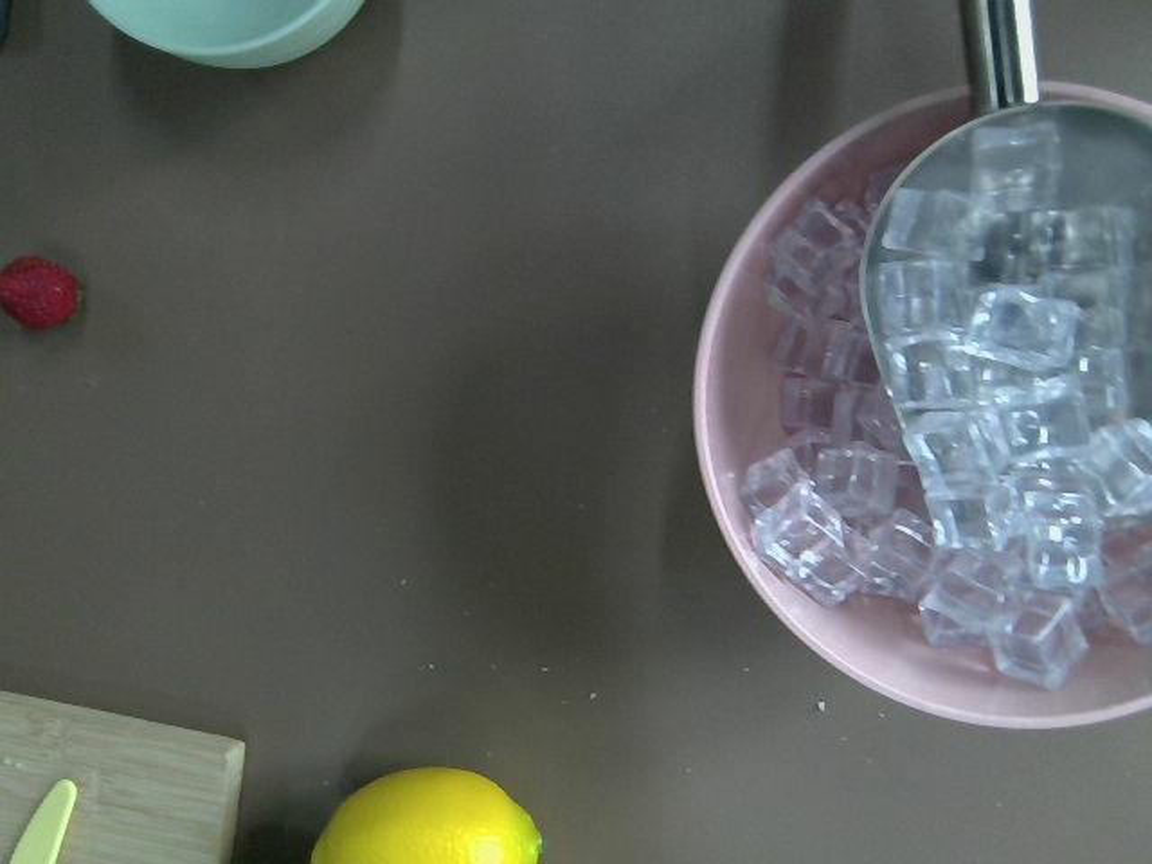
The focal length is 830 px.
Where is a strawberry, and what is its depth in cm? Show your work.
Location: (38, 288)
Opposite edges: (40, 258), (40, 328)
Apparent span = 328 - 258 = 70 px
Actual span ≈ 3.1 cm
Distance from the camera = focal length · actual span / apparent span = 830 · 3.1 / 70 = 36.8 cm
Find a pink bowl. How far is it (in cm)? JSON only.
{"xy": [870, 638], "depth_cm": 29.8}
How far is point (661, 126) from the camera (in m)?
0.365
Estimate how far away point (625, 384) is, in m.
0.367
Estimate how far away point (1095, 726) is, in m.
0.352
